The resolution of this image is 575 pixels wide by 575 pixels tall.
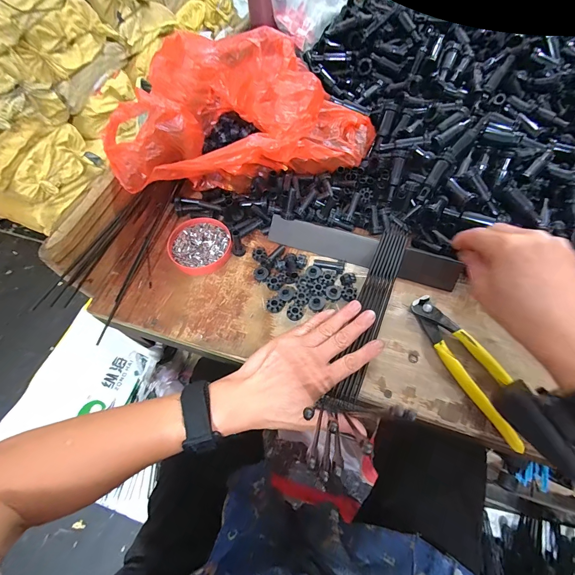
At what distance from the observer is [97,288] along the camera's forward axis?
38.5 centimetres

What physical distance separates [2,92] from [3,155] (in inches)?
8.89

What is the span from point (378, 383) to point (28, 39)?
1494 mm

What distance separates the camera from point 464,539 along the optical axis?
0.362 metres

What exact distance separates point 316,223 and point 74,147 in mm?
1493

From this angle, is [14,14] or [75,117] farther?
[75,117]

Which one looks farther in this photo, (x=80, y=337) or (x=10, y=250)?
(x=10, y=250)

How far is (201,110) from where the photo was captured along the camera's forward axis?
0.408 meters

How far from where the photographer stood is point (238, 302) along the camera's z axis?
1.221ft

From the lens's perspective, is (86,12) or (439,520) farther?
(86,12)

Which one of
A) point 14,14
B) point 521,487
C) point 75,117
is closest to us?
point 521,487

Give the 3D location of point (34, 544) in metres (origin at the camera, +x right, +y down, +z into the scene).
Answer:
(-0.741, 0.751, 0.889)

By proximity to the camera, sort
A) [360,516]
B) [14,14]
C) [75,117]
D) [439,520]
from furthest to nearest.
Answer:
[75,117] > [14,14] > [360,516] > [439,520]

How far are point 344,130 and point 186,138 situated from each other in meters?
0.219

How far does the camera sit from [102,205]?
0.352m

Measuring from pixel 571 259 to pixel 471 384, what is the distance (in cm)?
14.6

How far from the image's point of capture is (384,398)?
31.6 centimetres

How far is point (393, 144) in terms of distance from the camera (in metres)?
0.420

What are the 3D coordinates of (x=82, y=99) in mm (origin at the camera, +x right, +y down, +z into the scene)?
(-879, -809, 1308)

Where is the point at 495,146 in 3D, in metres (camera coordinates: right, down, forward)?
(0.281, -0.190, 0.410)

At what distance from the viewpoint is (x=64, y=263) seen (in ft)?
1.084

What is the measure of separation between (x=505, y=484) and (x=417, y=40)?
923 mm

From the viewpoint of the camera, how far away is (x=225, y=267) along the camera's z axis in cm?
39.7
